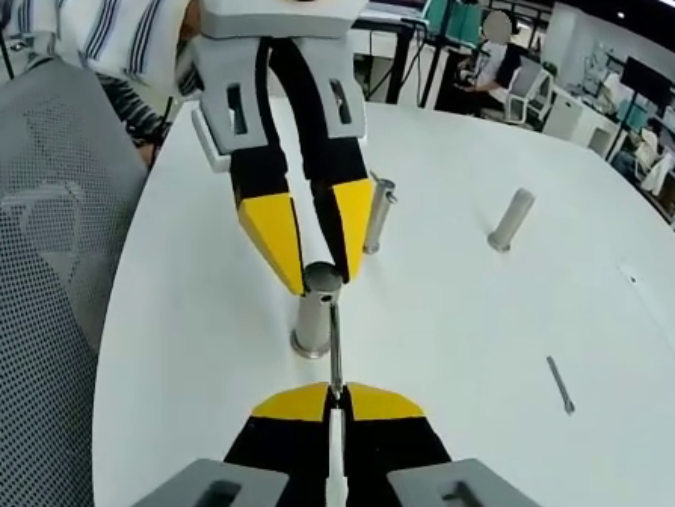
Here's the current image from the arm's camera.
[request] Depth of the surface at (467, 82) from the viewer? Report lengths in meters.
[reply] 2.035
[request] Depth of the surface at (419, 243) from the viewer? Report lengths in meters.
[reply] 0.280
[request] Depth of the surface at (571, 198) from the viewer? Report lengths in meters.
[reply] 0.434
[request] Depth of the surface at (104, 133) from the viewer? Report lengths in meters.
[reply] 0.239
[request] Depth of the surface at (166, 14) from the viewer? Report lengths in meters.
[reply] 0.125
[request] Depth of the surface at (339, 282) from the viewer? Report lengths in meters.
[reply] 0.148
